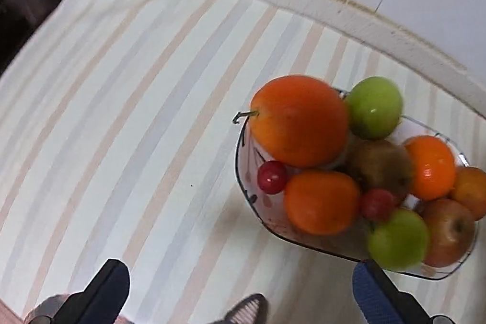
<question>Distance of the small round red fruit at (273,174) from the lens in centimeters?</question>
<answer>23.3</answer>
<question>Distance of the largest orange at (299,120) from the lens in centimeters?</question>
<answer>20.6</answer>
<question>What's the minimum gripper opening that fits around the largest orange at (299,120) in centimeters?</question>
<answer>7.9</answer>
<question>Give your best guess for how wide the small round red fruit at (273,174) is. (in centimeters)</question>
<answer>2.5</answer>
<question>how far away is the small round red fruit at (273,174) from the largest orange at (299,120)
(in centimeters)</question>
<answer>5.0</answer>
